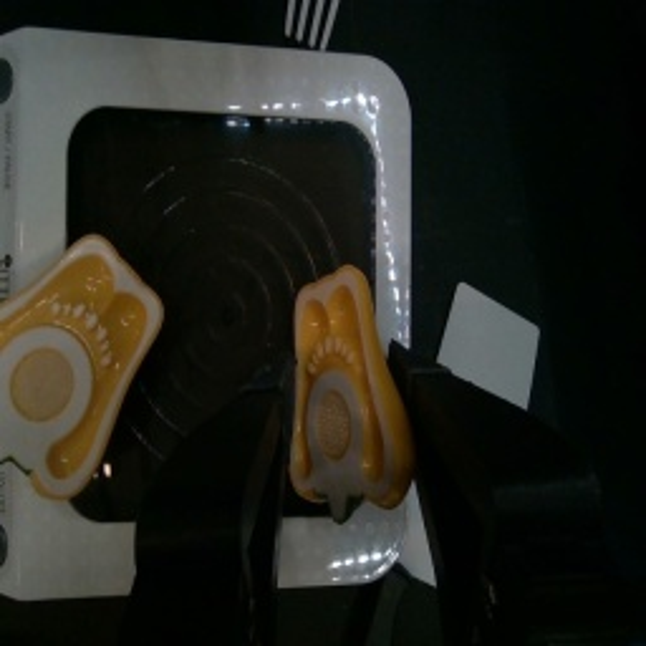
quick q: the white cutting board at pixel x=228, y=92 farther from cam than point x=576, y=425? nope
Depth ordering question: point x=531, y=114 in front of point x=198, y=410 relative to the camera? nope
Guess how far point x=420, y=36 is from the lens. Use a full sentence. Point x=420, y=36 appears at a camera distance of 17.8 cm.
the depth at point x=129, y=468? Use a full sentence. The depth at point x=129, y=468 is 14.4 cm.
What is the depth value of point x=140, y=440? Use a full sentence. Seen from the camera, point x=140, y=440 lies at a depth of 14.5 cm.
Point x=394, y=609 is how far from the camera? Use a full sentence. From where the picture was taken, point x=394, y=609 is about 16.6 cm away.
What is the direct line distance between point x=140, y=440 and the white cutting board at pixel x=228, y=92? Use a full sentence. The Euclidean distance from point x=140, y=440 to the white cutting board at pixel x=228, y=92 measures 10.5 cm.
